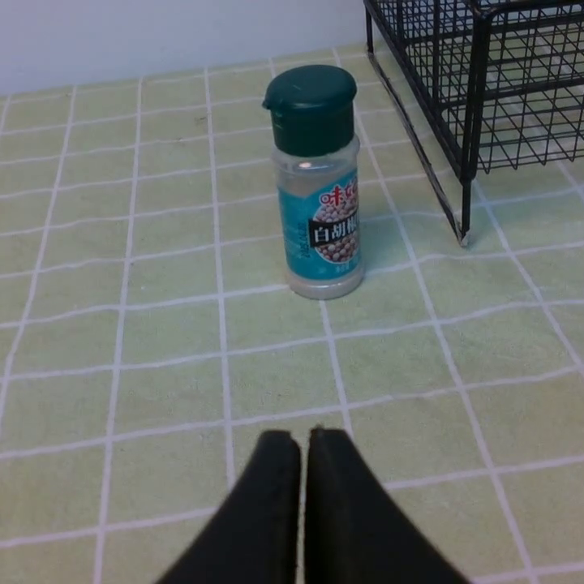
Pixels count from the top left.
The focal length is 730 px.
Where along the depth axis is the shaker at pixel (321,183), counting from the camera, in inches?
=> The camera is 11.9 in from the shaker at pixel (321,183).
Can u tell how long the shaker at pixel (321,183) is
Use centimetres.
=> My estimate is 10.7 cm.
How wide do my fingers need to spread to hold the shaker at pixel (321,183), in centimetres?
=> Around 3.4 cm across.
